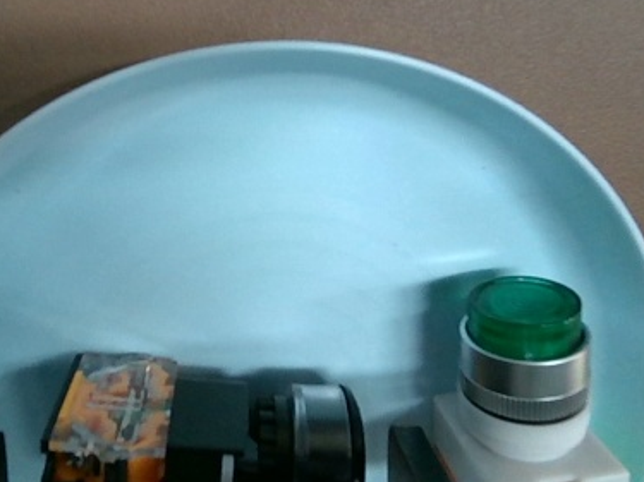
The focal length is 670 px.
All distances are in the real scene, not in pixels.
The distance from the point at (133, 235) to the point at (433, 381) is 8.3 centimeters.
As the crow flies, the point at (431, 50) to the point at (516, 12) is 2.0 centimeters.
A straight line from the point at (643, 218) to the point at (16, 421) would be 16.0 centimeters long.
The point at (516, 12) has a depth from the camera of 14.6 centimeters.
